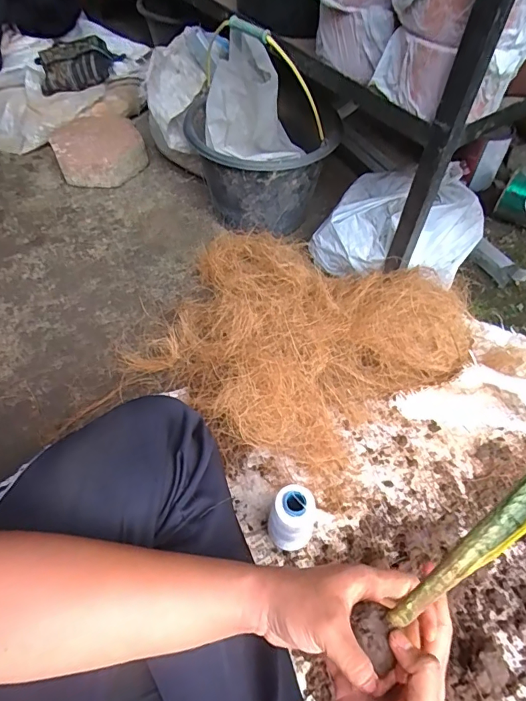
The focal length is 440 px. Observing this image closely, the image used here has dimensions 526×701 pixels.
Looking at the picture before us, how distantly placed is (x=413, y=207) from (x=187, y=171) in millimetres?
588

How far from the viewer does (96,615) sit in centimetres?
33.8

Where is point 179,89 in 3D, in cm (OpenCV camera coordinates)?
(-16.1, -50.5, 84.7)

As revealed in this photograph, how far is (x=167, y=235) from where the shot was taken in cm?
91.6

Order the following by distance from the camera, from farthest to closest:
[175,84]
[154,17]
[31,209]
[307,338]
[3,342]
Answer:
[154,17], [31,209], [175,84], [3,342], [307,338]

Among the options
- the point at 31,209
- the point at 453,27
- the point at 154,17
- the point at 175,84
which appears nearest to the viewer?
the point at 453,27

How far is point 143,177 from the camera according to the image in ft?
3.358

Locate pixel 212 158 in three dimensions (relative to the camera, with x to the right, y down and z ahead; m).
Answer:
(-0.085, -0.324, 0.736)

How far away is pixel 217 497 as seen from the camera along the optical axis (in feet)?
1.520

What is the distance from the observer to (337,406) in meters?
0.649

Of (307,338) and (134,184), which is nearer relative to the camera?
(307,338)

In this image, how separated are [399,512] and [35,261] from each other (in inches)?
30.91

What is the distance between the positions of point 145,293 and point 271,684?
2.015 ft

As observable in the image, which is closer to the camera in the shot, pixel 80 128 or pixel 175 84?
pixel 175 84

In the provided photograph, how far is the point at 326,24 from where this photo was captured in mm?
618

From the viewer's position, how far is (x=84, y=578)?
0.348 metres

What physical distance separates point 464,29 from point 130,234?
66.6 centimetres

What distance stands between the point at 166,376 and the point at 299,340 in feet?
0.718

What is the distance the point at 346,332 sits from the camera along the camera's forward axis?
2.139 feet

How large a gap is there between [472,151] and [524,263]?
0.894 feet

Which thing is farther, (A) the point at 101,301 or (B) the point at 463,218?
(A) the point at 101,301

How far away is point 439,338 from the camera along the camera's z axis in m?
0.634

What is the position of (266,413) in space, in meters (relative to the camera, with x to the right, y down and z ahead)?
(0.004, 0.085, 0.591)
